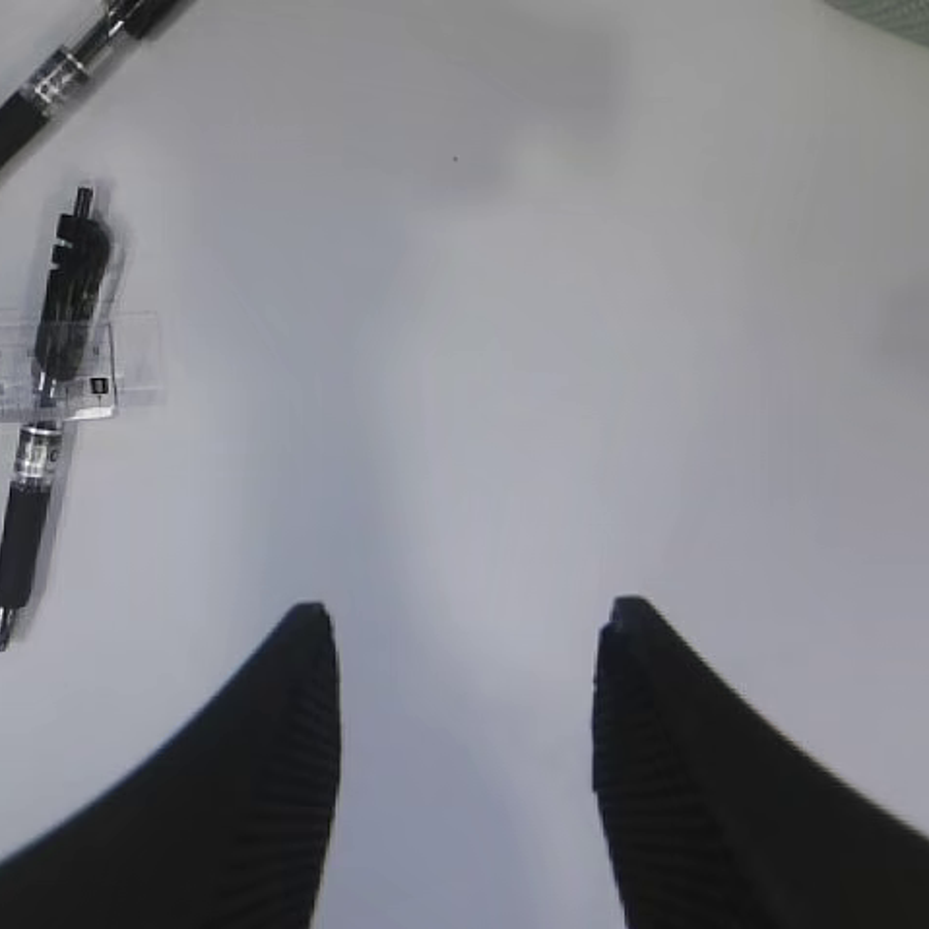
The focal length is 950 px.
lateral correction for the pen at (82, 253) = left: 11 centimeters
forward gap from the fingertips along the tool axis to the pen at (82, 253) = 19 centimeters
